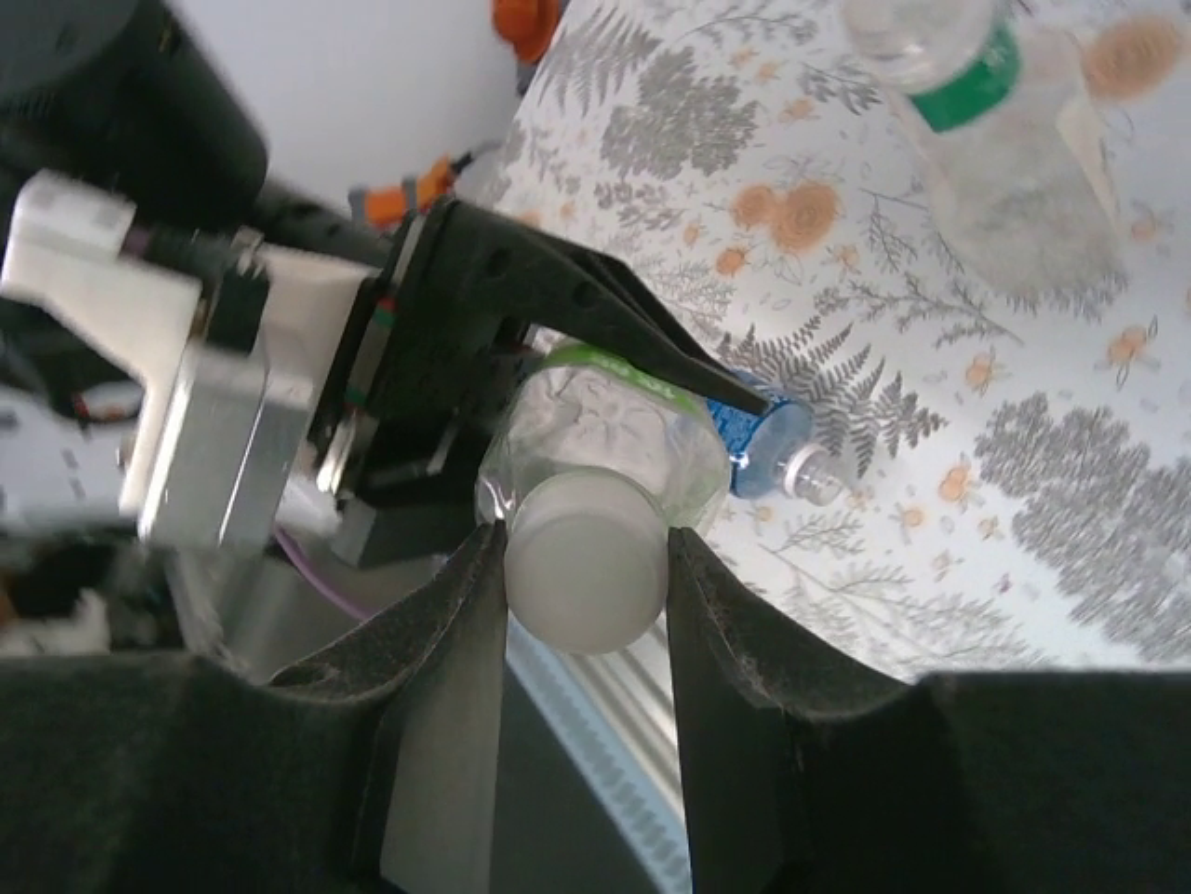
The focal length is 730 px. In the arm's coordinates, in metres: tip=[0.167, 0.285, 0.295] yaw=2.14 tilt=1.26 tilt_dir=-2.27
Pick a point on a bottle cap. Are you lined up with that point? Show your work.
Bottle cap: at (581, 561)
Spot straight below the gripper: (590, 538)
Error right in the picture: about 0.007 m
Error up in the picture: about -0.007 m
Picture right, in the arm's axes = (cos(yaw), sin(yaw)) = (cos(2.14), sin(2.14)) = (-0.539, 0.842)
Picture up, in the arm's axes = (-sin(yaw), cos(yaw)) = (-0.842, -0.539)
Move = error right * picture right + error up * picture up = 0.007 * (-0.539, 0.842) + (-0.007) * (-0.842, -0.539) = (0.002, 0.010) m
Target = tip + move = (0.167, 0.285) + (0.002, 0.010) = (0.169, 0.295) m
Length of the move = sqrt(0.002^2 + 0.010^2) = 0.010 m
Lined up (within 0.02 m)? 0.010 < 0.02, so yes
